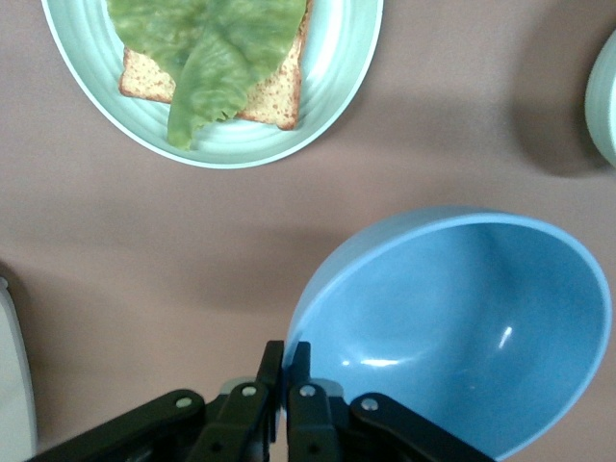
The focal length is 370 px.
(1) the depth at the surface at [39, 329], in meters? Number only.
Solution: 0.333
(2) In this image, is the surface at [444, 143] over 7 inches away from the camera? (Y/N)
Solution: Y
